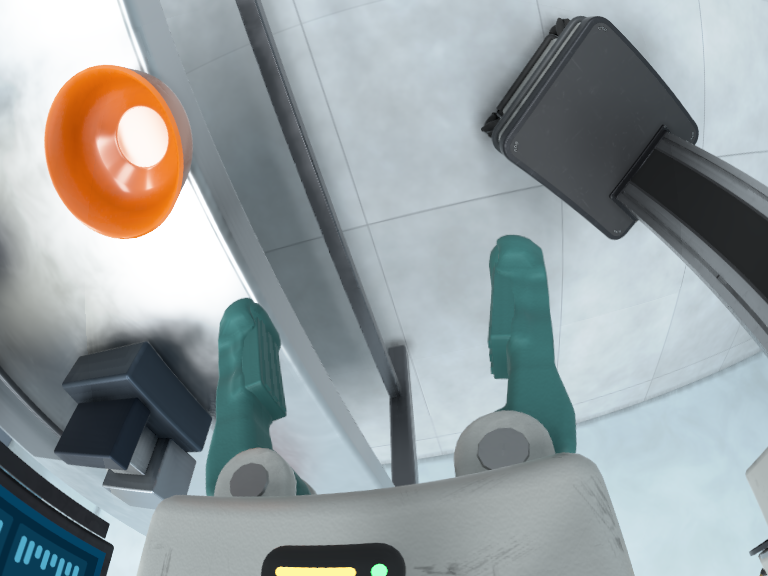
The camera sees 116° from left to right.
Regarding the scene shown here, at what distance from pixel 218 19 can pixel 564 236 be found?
120.9cm

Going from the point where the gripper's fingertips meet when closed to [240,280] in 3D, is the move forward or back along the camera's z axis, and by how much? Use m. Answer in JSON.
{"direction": "forward", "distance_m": 0.161}

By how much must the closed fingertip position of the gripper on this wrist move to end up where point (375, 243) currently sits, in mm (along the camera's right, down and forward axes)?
(-24, -137, 1031)

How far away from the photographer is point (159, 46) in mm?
191

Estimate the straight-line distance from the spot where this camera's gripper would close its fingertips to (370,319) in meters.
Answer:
0.872

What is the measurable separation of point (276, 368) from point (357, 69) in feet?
3.081

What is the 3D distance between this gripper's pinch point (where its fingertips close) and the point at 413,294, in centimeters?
115.1

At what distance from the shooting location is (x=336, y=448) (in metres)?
0.428

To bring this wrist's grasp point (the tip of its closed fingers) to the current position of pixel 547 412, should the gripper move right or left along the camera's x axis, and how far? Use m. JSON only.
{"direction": "right", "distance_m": 0.033}

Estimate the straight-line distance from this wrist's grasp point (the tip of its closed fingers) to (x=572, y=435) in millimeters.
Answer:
77

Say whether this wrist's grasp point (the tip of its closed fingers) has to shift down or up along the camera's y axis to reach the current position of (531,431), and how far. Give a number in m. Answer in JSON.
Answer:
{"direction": "down", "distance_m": 0.024}

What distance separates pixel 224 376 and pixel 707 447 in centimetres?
230.7

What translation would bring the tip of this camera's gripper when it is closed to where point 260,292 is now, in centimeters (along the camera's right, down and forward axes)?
(-9.8, 0.2, 17.5)

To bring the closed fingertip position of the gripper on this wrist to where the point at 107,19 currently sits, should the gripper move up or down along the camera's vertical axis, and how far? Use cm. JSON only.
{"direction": "up", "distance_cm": 17.8}

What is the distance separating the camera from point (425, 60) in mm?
839

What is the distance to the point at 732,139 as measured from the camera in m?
0.887

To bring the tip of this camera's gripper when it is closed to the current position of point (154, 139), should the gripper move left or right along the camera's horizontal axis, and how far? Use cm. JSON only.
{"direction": "left", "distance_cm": 15.0}

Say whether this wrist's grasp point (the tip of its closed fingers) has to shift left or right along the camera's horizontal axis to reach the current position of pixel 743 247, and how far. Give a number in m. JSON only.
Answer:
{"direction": "right", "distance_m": 0.613}

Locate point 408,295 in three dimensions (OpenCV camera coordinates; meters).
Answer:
(0.082, 0.025, 1.272)

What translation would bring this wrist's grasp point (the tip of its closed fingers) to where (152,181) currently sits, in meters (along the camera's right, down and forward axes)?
(-0.155, -0.074, 0.096)
